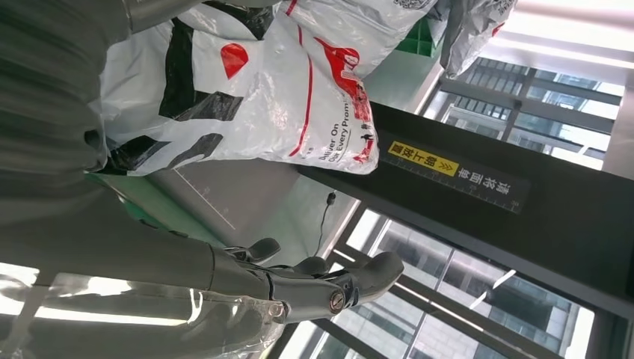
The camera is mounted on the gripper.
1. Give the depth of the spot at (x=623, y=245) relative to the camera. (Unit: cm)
26.7 cm
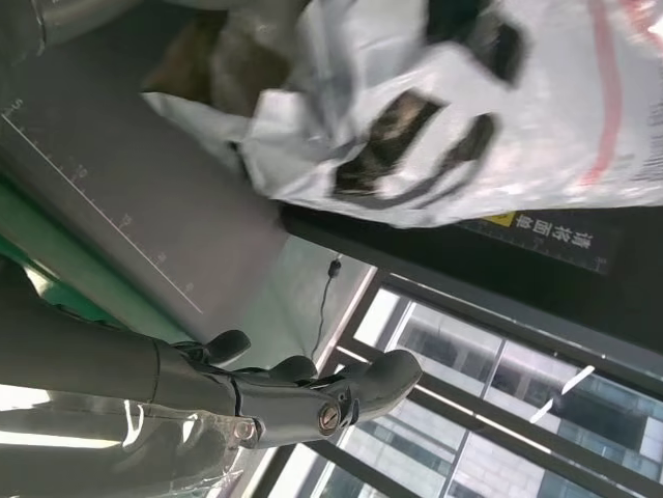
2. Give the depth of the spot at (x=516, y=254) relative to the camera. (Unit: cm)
32.4 cm
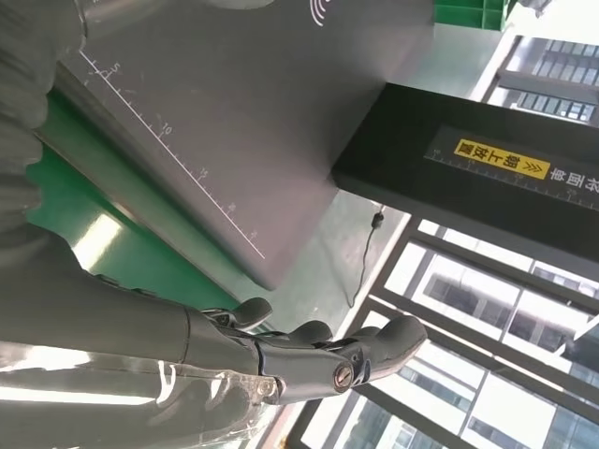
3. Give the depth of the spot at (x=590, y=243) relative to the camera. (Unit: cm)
28.2 cm
